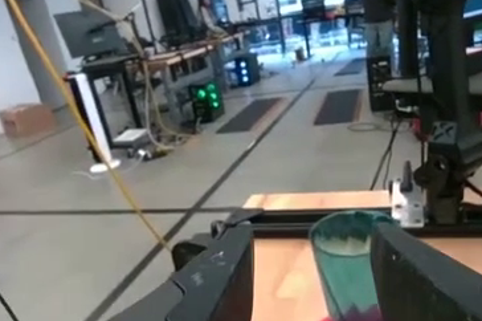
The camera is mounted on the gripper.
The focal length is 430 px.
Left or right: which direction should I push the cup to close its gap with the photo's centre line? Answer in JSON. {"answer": "left"}
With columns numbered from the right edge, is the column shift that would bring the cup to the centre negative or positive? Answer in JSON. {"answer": "positive"}
